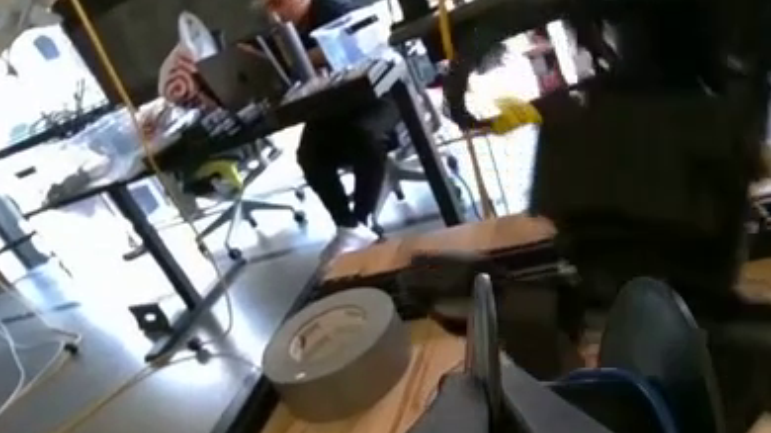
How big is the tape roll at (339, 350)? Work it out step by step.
True size ≈ 12.3 cm
Opposite edges: (277, 387), (401, 325)
Size in pixels = √((401 - 277)² + (387 - 325)²) = 139 px
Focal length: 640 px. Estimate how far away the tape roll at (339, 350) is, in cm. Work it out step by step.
Depth = focal length · true size / size in pixels = 640 · 12.3 / 139 = 56.6 cm
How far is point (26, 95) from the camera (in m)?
3.540
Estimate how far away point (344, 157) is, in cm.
288.5
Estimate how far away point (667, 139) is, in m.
0.179
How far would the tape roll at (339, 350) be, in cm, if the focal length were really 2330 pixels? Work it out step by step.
Depth = focal length · true size / size in pixels = 2330 · 12.3 / 139 = 206.2 cm
